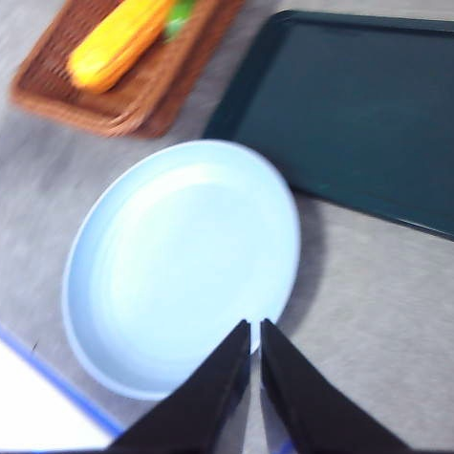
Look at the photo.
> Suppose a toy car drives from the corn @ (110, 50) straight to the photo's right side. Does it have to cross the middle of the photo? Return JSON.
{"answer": "yes"}
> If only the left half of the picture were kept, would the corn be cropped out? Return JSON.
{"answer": "no"}
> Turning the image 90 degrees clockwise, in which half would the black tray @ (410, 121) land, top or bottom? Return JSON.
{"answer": "bottom"}
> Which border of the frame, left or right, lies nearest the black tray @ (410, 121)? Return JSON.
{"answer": "right"}
